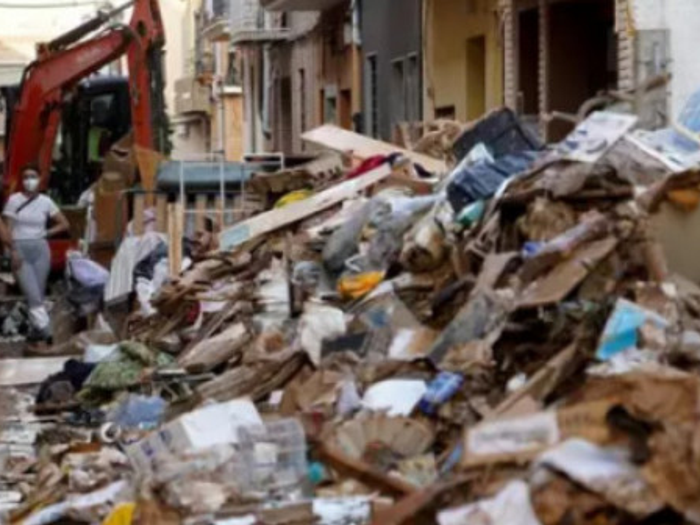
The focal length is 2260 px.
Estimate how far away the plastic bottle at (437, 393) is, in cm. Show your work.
Edges: (417, 411), (458, 373)
Actual size ≈ 24.4 cm
Size in pixels = √((458 − 417)² + (411 − 373)²) = 56 px
Depth = focal length × actual size ÷ size in pixels = 2260 × 24.4 ÷ 56 = 984.7 cm
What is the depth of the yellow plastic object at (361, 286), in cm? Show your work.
Edges: (337, 287), (384, 277)
Actual size ≈ 27.9 cm
Size in pixels = √((384 − 337)² + (287 − 277)²) = 48 px
Depth = focal length × actual size ÷ size in pixels = 2260 × 27.9 ÷ 48 = 1313.6 cm
